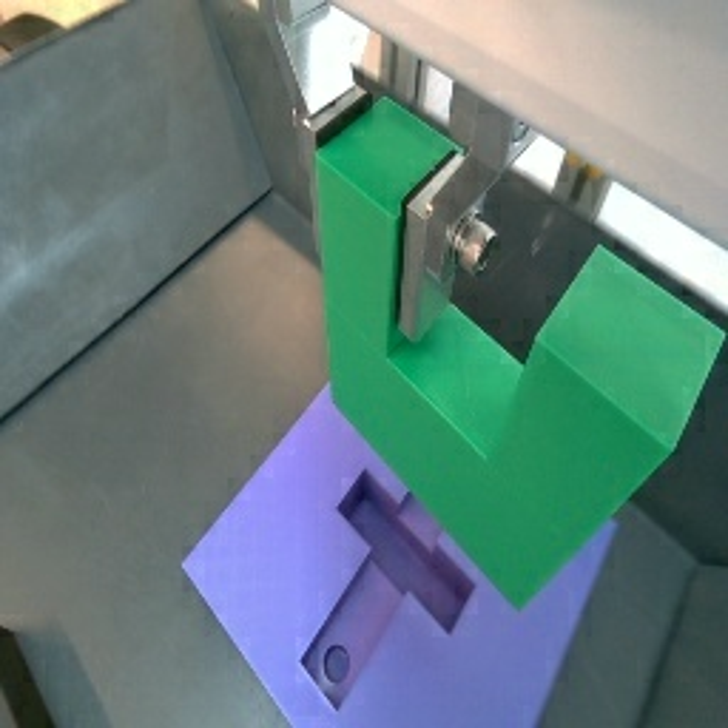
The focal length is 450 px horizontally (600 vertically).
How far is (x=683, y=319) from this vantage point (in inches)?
3.83

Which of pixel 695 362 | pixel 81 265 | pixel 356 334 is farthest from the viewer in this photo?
pixel 81 265

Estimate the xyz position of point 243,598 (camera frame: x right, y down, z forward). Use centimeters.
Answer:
(-7.9, 12.3, 30.8)

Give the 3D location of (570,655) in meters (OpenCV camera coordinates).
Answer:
(0.166, 0.170, 0.341)

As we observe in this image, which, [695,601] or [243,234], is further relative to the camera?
[243,234]

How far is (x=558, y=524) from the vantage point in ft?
0.400

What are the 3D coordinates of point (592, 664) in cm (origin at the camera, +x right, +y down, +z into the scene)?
(18.3, 17.4, 33.8)

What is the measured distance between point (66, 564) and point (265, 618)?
0.194 m

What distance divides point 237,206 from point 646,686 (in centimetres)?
53.8

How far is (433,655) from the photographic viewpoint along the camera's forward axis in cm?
29.4

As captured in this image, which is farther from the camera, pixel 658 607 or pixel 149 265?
pixel 149 265

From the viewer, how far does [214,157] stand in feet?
1.742

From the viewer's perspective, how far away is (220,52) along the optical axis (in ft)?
1.735

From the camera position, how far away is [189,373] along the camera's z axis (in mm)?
453

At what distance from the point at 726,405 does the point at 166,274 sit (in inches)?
20.38

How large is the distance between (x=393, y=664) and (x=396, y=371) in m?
0.205

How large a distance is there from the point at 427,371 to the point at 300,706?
21.8 centimetres

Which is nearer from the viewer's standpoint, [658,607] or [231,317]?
[658,607]

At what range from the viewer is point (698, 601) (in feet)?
1.141

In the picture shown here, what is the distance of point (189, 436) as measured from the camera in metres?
0.422

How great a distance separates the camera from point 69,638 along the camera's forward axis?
0.346 meters

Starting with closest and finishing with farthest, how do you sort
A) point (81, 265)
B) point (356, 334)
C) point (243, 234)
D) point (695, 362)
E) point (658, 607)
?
1. point (695, 362)
2. point (356, 334)
3. point (658, 607)
4. point (81, 265)
5. point (243, 234)
